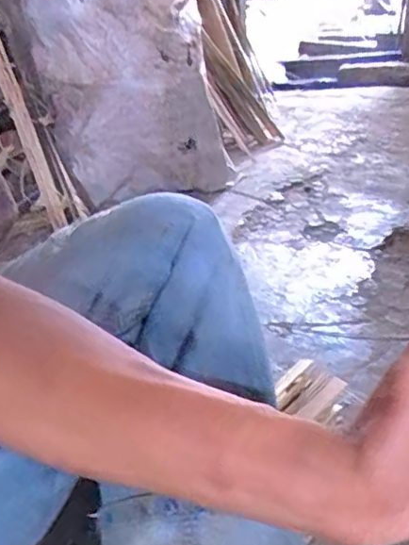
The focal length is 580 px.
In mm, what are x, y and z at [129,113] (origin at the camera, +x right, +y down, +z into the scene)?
(-166, -356, 1363)

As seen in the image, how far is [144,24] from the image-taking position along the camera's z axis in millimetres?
1321

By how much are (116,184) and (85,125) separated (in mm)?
169

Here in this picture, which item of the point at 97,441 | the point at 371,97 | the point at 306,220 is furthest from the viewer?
the point at 371,97

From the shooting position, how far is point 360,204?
1.427m

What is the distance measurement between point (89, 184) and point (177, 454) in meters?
1.260

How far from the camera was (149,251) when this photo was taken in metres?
0.435

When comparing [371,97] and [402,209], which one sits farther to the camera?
[371,97]

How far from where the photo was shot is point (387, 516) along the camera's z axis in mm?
241

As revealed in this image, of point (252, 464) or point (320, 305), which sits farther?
point (320, 305)

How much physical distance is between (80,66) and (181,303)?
3.474 ft

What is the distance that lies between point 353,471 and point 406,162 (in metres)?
1.639

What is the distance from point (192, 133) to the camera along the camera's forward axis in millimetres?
1466

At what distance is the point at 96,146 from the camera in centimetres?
137.3

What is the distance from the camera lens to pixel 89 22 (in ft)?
4.265

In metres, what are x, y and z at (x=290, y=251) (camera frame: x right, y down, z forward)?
(0.181, -0.043, 1.204)

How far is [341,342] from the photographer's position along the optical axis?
882mm

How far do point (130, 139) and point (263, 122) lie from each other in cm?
77.7

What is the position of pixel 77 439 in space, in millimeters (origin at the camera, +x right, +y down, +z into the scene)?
(-63, 84, 290)

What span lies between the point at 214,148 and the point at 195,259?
111.0 cm

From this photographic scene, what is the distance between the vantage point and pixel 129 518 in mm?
365

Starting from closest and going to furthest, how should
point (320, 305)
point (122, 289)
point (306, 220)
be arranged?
1. point (122, 289)
2. point (320, 305)
3. point (306, 220)

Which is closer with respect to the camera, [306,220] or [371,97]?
[306,220]
